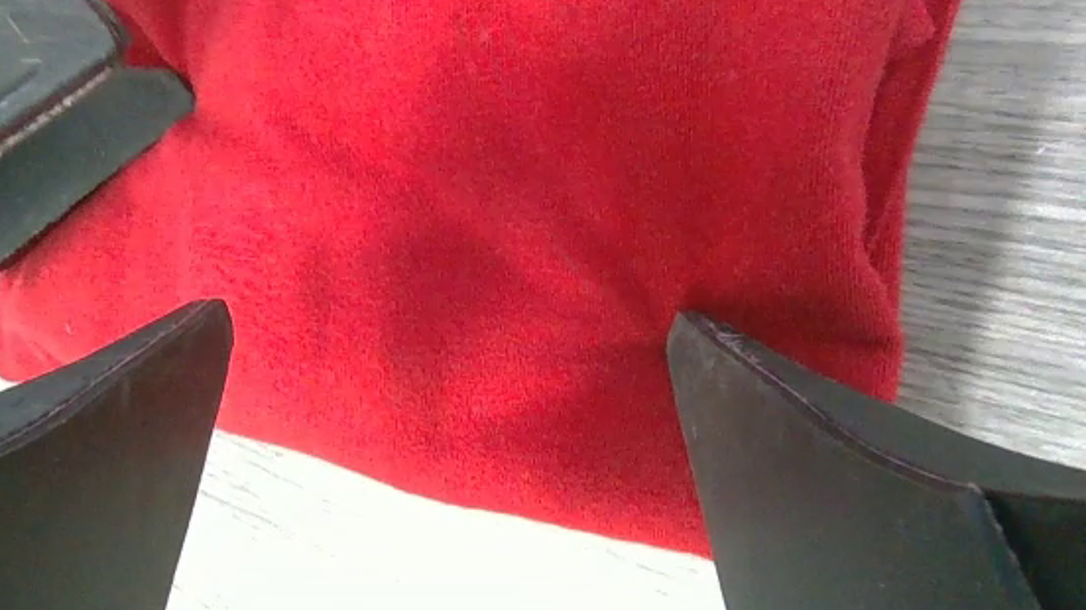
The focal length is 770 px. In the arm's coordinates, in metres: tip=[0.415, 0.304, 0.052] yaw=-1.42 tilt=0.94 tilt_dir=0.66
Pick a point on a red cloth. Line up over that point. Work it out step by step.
Red cloth: pixel (559, 52)
Going straight down, the gripper lands at: (464, 324)
Gap right in the image ≈ 0.021 m
Gap up in the image ≈ 0.052 m
Image right, in the arm's axes = (cos(yaw), sin(yaw)) = (cos(-1.42), sin(-1.42)) = (0.150, -0.989)
Image up, in the arm's axes = (-sin(yaw), cos(yaw)) = (0.989, 0.150)
Move = gap right × image right + gap up × image up = 0.021 × (0.150, -0.989) + 0.052 × (0.989, 0.150) = (0.055, -0.013) m
Target = tip + move = (0.415, 0.304) + (0.055, -0.013) = (0.470, 0.291) m
Distance to move = √(0.055² + (-0.013)²) = 0.057 m
Lined up before the move (within 0.02 m)? 0.057 ≥ 0.02, so no
